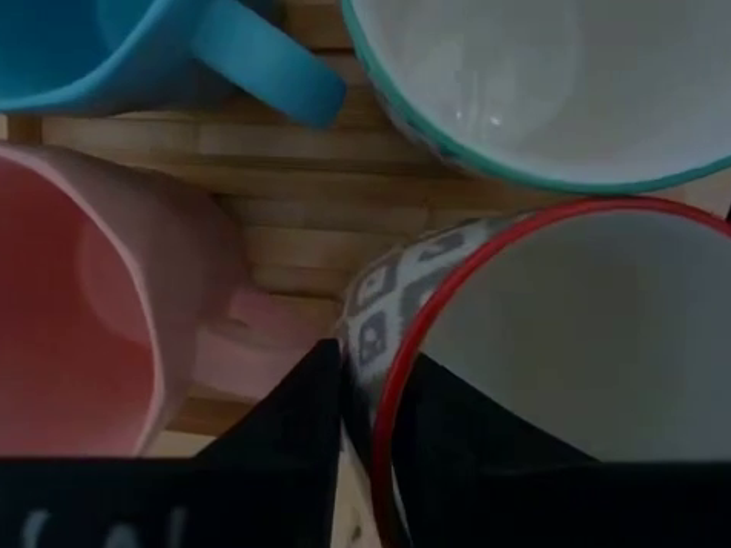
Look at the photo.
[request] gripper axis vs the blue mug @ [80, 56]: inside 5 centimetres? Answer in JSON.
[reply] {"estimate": false}
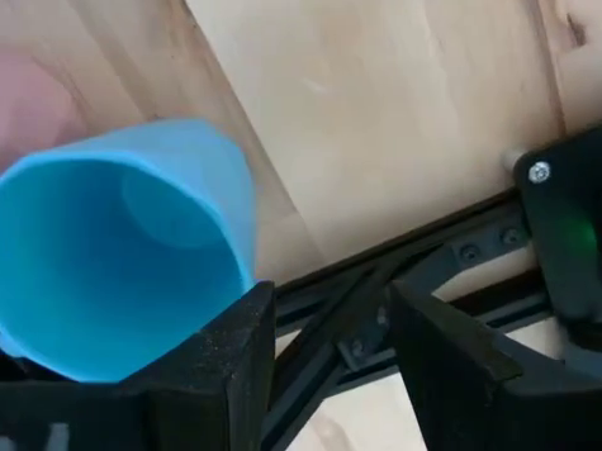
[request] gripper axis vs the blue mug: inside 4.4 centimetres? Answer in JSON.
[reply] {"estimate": false}
